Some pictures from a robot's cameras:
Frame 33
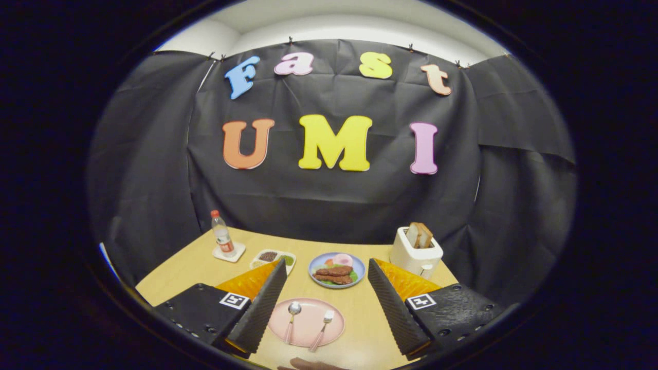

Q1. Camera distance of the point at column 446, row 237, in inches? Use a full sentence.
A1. In this image, the depth of the point at column 446, row 237 is roughly 32.6 inches.

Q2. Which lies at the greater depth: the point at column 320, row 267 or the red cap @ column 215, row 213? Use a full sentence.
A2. Of the point at column 320, row 267 and the red cap @ column 215, row 213, the more remote from the camera is the point at column 320, row 267.

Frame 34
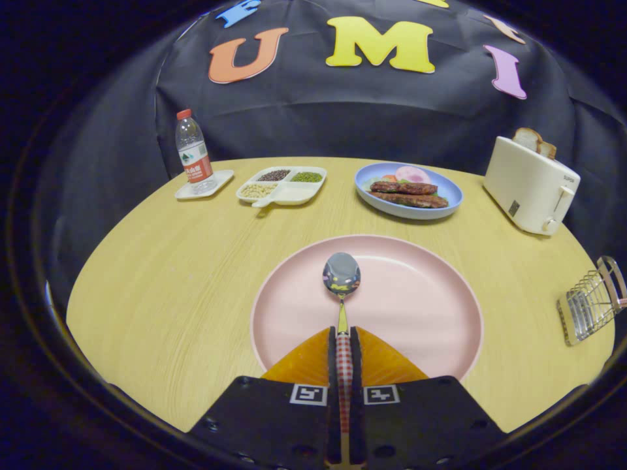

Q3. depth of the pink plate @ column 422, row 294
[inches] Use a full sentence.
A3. The pink plate @ column 422, row 294 appears at a camera distance of 7.3 inches.

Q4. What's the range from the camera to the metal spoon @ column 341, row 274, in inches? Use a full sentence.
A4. Measured from the camera, the metal spoon @ column 341, row 274 is 7.4 inches away.

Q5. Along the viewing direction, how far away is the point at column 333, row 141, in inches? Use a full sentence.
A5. Seen from the camera, the point at column 333, row 141 lies at a depth of 24.8 inches.

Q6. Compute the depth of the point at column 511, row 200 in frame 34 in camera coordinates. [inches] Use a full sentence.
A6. From where the picture was taken, the point at column 511, row 200 in frame 34 is about 10.6 inches away.

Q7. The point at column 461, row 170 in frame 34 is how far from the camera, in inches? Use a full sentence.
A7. The point at column 461, row 170 in frame 34 sits 23.0 inches from the camera.

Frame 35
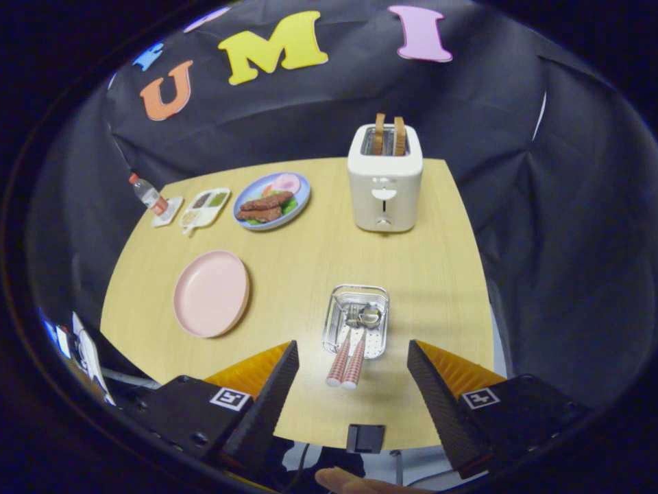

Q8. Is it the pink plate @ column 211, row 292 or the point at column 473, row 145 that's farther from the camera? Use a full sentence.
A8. For the pink plate @ column 211, row 292 versus the point at column 473, row 145, the deeper object is the point at column 473, row 145.

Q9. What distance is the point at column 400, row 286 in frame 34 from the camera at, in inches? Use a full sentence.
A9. Looking through the camera, the point at column 400, row 286 in frame 34 is about 7.8 inches away.

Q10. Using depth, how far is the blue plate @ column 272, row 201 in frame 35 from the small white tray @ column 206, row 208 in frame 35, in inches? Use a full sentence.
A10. The small white tray @ column 206, row 208 in frame 35 lies at a distance from the blue plate @ column 272, row 201 in frame 35 of about 10.0 inches.

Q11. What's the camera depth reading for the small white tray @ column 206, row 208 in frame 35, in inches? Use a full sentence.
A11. Relative to the camera, the small white tray @ column 206, row 208 in frame 35 sits at a depth of 23.2 inches.

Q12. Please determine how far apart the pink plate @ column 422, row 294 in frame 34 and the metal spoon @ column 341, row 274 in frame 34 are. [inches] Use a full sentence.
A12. The segment joining the pink plate @ column 422, row 294 in frame 34 and the metal spoon @ column 341, row 274 in frame 34 has a length of 3.5 inches.

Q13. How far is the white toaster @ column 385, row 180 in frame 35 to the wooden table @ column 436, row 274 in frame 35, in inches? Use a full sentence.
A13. The Euclidean distance from the white toaster @ column 385, row 180 in frame 35 to the wooden table @ column 436, row 274 in frame 35 measures 8.3 inches.

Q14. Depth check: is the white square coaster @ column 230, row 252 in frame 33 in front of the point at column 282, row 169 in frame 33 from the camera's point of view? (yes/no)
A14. yes

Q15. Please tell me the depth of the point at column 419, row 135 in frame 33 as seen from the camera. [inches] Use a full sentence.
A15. The estimated depth of the point at column 419, row 135 in frame 33 from the camera is 29.2 inches.

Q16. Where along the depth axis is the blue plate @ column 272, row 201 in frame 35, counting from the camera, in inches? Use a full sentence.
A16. The blue plate @ column 272, row 201 in frame 35 sits 20.0 inches from the camera.

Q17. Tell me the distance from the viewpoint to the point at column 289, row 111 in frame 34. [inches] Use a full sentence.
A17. The point at column 289, row 111 in frame 34 has a depth from the camera of 23.0 inches.

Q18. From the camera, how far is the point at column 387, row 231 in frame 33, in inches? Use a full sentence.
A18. From the lens, the point at column 387, row 231 in frame 33 is about 34.0 inches away.

